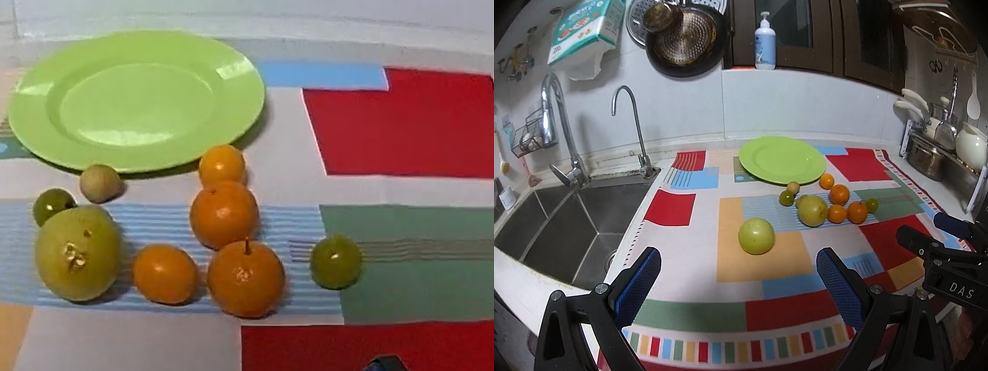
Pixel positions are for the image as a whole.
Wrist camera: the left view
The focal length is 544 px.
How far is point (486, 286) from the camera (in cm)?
29.1
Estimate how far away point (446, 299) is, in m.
0.29
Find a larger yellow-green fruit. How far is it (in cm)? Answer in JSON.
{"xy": [78, 252], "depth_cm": 27.2}
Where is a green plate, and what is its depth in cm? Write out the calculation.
Pixel: (136, 100)
Opposite edges: (8, 103), (266, 103)
Span in the image = 266 − 8 = 258 px
True span ≈ 22.8 cm
Depth = focal length × true span / span in the image = 544 × 22.8 / 258 = 48.1 cm
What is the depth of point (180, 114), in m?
0.46
